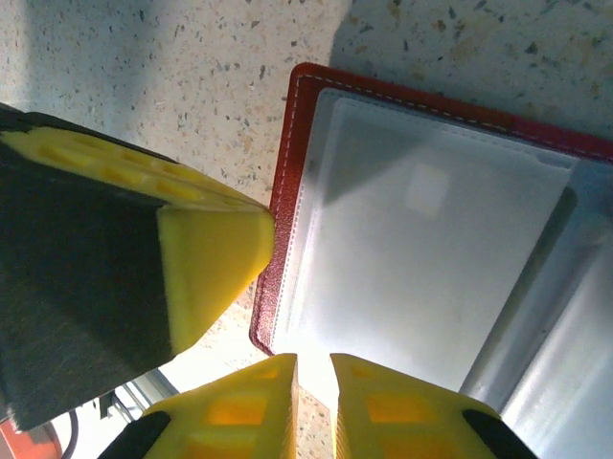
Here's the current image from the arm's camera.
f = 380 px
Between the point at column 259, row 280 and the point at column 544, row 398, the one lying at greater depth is the point at column 259, row 280.
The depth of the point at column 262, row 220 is 98 millimetres.
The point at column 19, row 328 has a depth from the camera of 69 millimetres.
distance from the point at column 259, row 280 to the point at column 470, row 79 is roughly 92 millimetres
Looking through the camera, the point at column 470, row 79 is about 83 millimetres away.
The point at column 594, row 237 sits 67 millimetres from the camera.
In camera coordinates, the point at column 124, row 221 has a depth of 69 millimetres.
